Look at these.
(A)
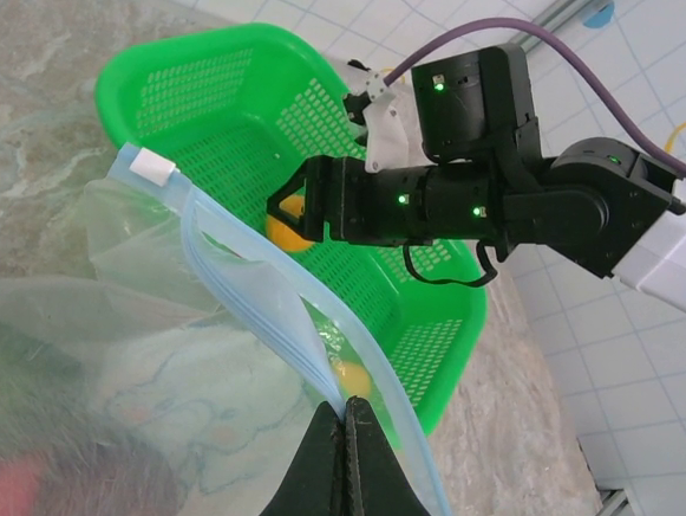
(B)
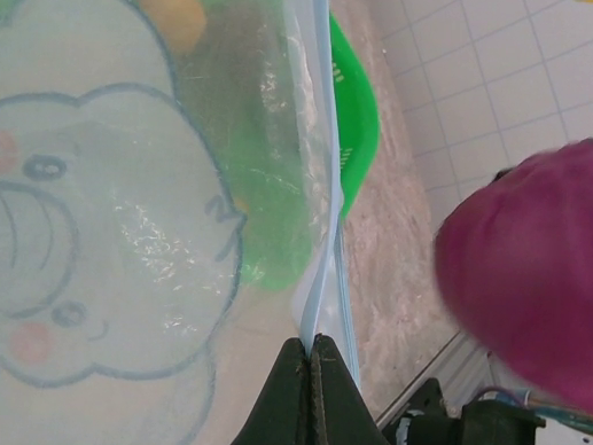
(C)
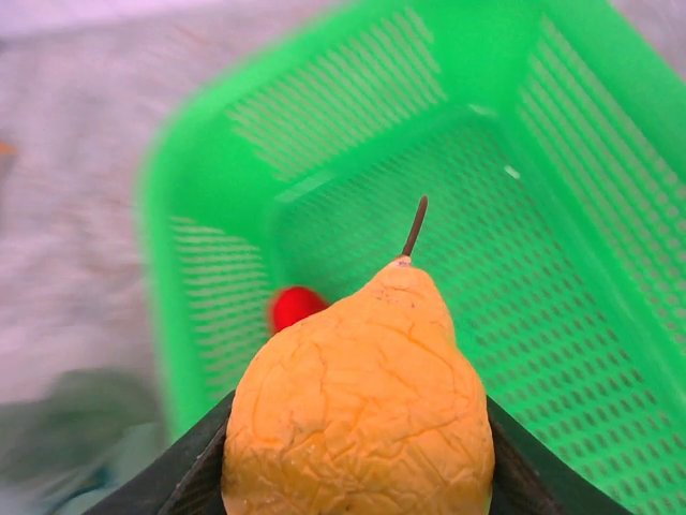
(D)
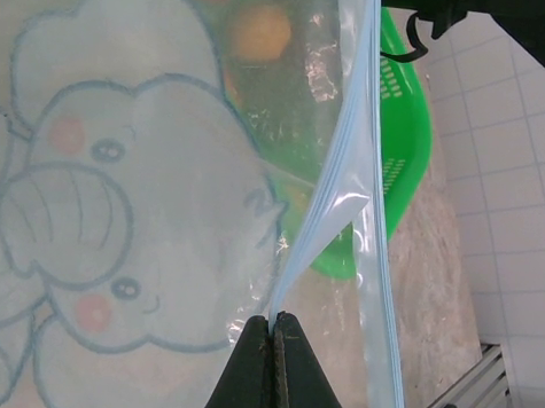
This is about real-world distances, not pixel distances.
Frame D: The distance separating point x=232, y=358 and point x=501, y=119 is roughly 77.9 cm.
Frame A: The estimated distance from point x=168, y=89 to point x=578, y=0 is 67.3 cm.
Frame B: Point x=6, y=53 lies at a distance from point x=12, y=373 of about 19.6 cm.
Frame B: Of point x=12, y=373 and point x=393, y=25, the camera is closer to point x=12, y=373.
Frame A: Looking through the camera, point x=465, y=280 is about 50.5 cm away.
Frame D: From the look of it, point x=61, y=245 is 28.0 cm from the camera.
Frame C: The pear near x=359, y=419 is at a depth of 6.2 cm.
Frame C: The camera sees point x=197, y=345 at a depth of 21.9 cm.
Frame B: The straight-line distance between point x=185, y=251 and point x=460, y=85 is 57.4 cm.
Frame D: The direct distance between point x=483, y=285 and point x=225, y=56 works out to 63.4 cm.
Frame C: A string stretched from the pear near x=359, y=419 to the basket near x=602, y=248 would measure 22.9 cm.
